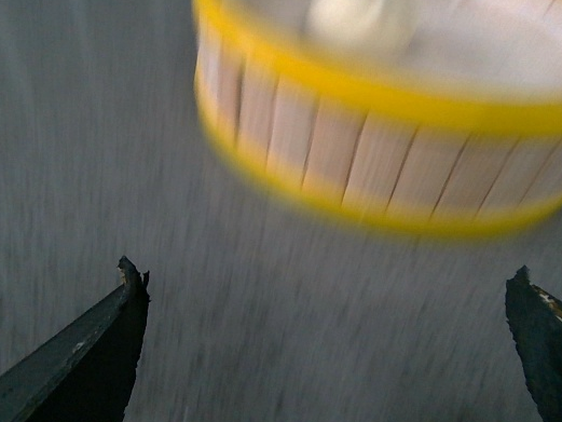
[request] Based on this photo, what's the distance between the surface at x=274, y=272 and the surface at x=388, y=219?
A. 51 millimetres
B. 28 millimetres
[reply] A
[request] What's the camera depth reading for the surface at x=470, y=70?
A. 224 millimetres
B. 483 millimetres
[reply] A
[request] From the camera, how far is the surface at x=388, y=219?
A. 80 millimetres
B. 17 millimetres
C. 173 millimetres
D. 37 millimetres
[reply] C
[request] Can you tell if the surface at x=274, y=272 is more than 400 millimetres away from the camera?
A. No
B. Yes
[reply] A
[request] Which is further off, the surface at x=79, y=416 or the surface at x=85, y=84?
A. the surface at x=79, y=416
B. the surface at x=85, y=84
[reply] B
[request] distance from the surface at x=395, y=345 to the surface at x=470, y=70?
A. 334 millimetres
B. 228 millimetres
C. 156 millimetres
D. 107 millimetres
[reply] C
